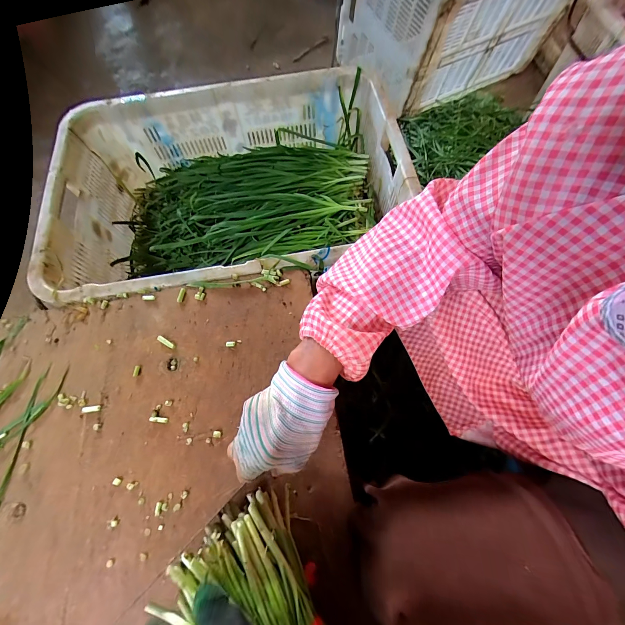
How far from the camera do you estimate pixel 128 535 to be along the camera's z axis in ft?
1.125

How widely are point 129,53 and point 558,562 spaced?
5.598 ft

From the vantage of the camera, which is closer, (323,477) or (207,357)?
(323,477)

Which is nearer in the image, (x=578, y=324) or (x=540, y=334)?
(x=578, y=324)

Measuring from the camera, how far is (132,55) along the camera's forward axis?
1104 mm

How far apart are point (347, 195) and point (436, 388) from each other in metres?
0.446

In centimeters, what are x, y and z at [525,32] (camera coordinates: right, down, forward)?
(75.3, -99.0, 104.6)

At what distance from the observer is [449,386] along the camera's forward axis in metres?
0.476

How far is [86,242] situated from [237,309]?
0.405 metres

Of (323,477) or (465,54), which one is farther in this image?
(465,54)

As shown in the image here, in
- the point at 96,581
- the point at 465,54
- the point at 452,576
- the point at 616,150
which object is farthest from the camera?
the point at 465,54

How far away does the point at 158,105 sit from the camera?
2.081 ft

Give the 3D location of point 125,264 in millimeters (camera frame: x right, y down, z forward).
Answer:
(-433, -110, 686)

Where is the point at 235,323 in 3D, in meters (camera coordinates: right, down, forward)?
(-0.114, 0.017, 0.438)

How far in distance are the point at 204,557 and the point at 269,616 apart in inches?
2.89

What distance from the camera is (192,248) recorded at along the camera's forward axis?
2.081 ft

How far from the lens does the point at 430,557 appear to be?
0.254 m

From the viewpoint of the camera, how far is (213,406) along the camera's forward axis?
1.290ft

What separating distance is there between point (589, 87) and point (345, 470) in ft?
1.279

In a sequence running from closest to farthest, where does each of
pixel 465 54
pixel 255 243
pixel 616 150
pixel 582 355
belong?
pixel 616 150 < pixel 582 355 < pixel 255 243 < pixel 465 54

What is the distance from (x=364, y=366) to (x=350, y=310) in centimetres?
5.9

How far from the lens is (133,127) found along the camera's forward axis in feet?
2.185

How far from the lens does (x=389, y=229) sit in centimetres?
33.2
